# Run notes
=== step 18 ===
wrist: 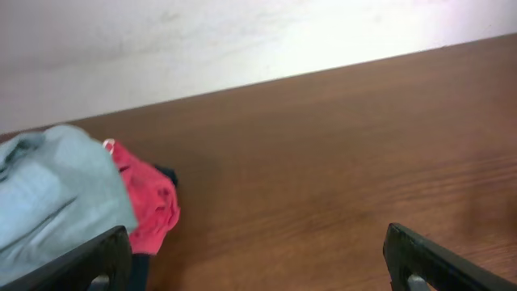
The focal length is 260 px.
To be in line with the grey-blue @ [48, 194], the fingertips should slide 138mm to the left.
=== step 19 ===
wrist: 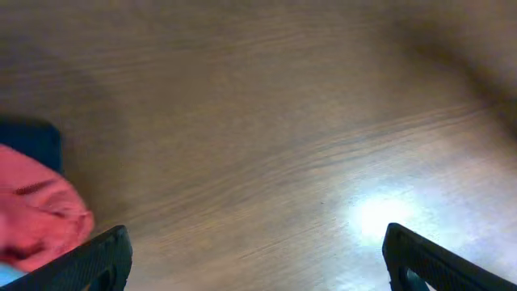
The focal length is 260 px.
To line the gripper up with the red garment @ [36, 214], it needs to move 176mm to the left.
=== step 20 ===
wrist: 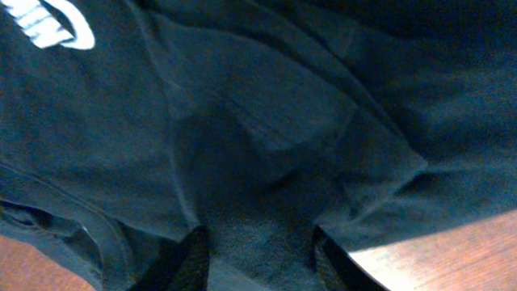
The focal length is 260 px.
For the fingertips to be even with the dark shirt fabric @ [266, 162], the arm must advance 21mm.
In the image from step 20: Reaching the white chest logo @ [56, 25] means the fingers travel 73mm to the left, 70mm up and 33mm forward.
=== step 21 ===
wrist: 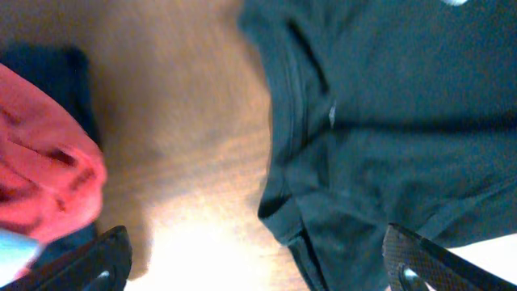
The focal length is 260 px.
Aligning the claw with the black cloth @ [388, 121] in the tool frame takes 89mm to the right and 9mm up.
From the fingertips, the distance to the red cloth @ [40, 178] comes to 157mm.
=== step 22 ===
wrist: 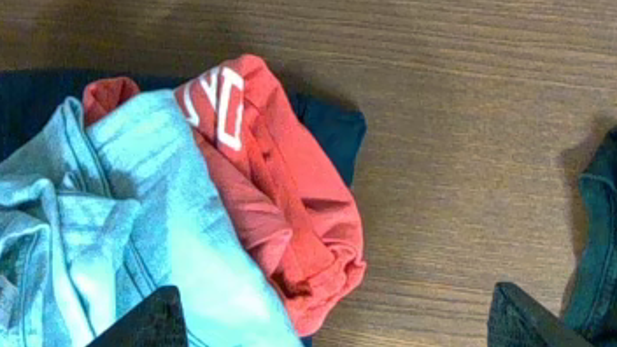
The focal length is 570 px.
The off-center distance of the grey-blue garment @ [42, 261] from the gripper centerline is 142mm to the left.
